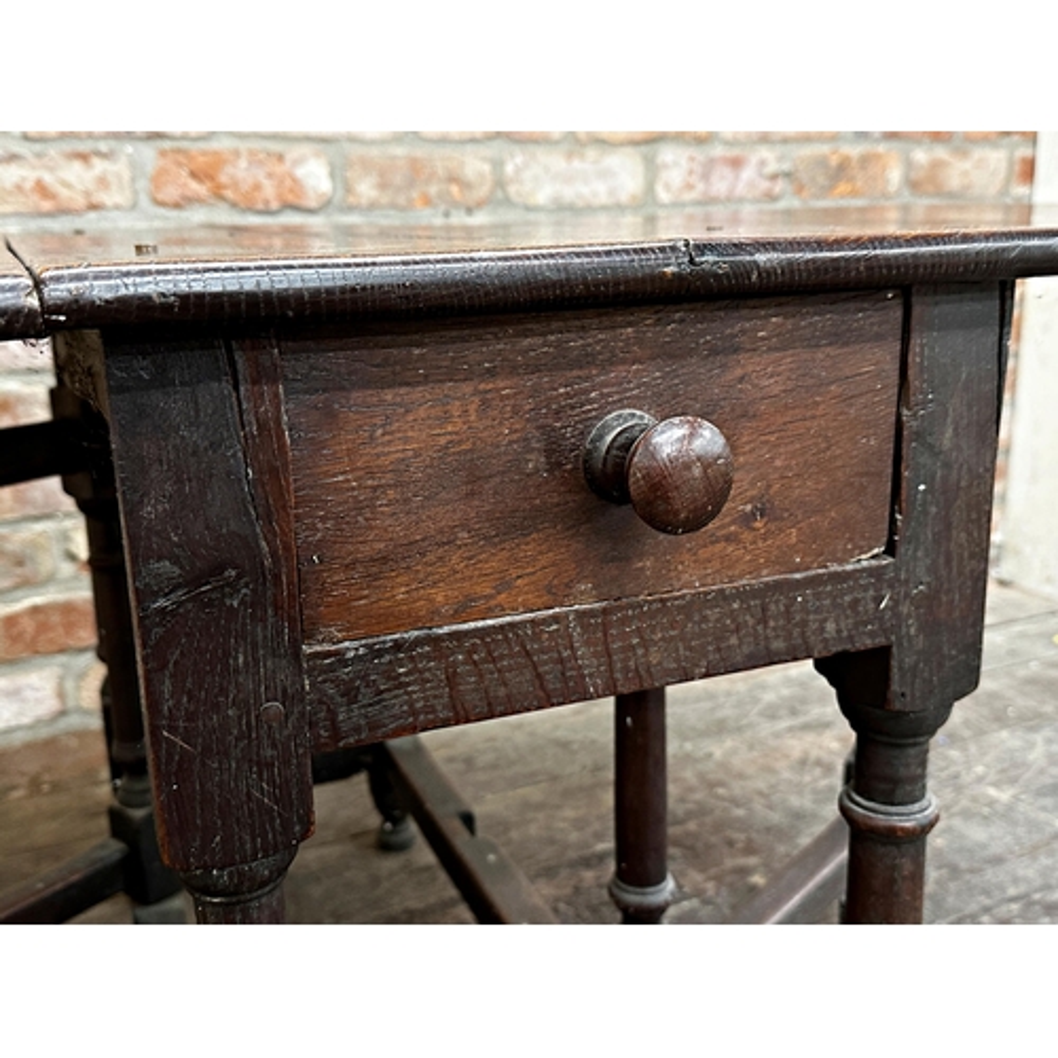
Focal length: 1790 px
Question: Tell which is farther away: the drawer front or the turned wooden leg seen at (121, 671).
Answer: turned wooden leg

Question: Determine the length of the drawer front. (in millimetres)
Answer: 236

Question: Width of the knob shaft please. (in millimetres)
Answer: 41

